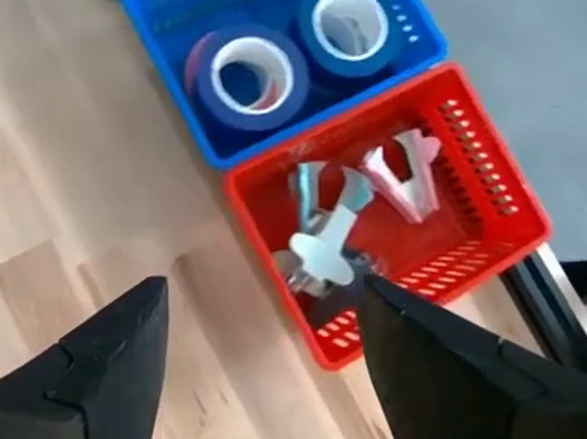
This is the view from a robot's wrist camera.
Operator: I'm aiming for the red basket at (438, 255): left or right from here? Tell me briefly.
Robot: The red basket at (438, 255) lies to the gripper's right.
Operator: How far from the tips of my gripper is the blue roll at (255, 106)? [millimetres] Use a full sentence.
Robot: Distance from the claw tips to the blue roll at (255, 106) is estimated at 198 mm.
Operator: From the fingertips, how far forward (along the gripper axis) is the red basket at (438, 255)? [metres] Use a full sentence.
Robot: Ignoring sideways offset, the red basket at (438, 255) is ahead of the fingertips along the approach axis by 0.192 m.
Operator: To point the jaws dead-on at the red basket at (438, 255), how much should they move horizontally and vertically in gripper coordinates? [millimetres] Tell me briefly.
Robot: Move 124 mm right and 82 mm down.
